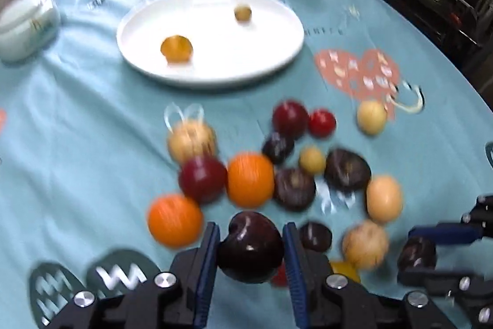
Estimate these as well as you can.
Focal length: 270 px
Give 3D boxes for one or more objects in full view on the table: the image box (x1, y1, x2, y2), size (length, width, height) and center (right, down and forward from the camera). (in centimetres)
1. red cherry tomato: [178, 156, 228, 205], [3.7, 3.2, 3.7], [-3.5, 1.7, 22.3] cm
2. beige round fruit: [299, 146, 326, 176], [2.7, 2.2, 1.6], [6.1, -0.1, 25.4] cm
3. red cherry tomato: [272, 100, 309, 139], [3.4, 2.9, 3.0], [4.2, -4.1, 26.6] cm
4. red cherry tomato: [309, 108, 337, 139], [2.7, 2.2, 2.1], [7.8, -4.1, 27.5] cm
5. beige round fruit: [357, 100, 387, 136], [3.0, 2.9, 3.2], [14.0, -5.1, 28.0] cm

